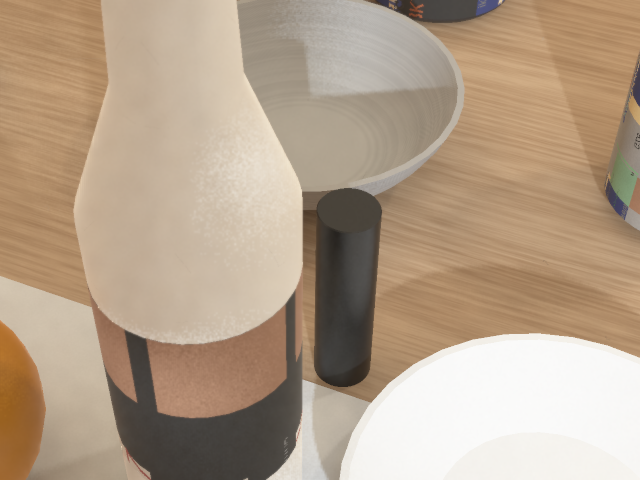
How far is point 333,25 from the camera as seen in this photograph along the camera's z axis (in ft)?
1.745

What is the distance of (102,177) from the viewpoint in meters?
0.261

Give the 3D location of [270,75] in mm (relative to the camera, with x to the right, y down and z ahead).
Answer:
(-24, -81, 533)

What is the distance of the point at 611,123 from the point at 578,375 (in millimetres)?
174

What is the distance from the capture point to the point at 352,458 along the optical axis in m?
0.366

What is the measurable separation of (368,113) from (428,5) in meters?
0.089

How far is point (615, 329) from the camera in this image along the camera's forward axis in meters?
0.437

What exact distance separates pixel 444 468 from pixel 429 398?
0.083 ft

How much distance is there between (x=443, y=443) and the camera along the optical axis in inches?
15.25

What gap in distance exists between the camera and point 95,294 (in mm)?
286

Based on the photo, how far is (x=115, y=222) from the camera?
0.262 meters

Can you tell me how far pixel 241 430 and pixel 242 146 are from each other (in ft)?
0.314

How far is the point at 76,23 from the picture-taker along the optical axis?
58.2 centimetres

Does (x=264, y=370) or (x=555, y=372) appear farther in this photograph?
(x=555, y=372)

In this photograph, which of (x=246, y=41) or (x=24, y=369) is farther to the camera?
(x=246, y=41)

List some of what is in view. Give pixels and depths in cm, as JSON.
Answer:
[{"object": "cylinder", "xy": [345, 284], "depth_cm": 37.2}]

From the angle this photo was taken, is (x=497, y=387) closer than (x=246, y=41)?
Yes

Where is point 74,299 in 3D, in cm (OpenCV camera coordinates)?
(-10.1, 2.4, 44.4)
